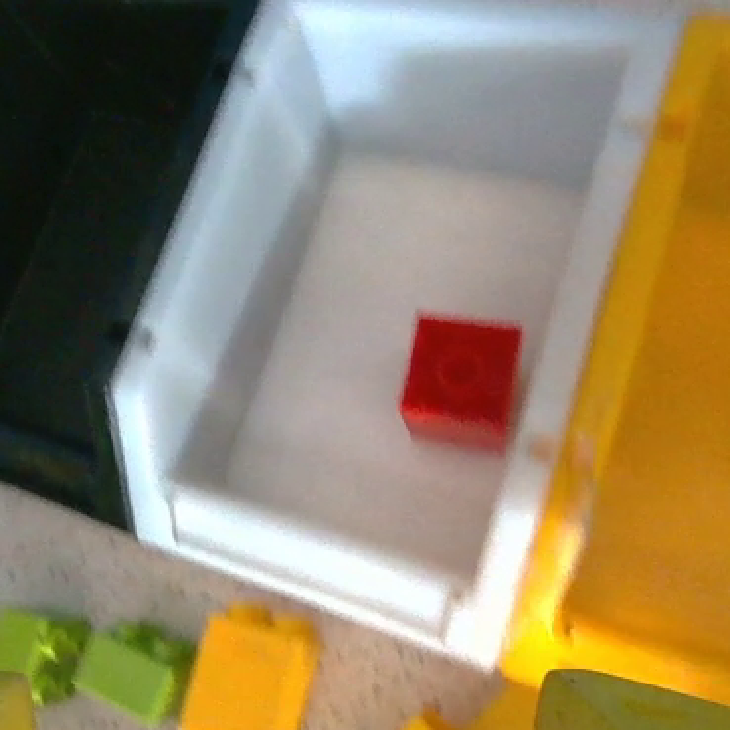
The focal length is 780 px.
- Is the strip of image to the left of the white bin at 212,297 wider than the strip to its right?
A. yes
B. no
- B
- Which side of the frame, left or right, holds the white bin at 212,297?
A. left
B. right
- A
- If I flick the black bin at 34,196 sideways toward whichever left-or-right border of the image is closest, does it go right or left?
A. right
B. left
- B
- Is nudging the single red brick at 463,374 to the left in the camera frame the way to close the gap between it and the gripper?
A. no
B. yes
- B
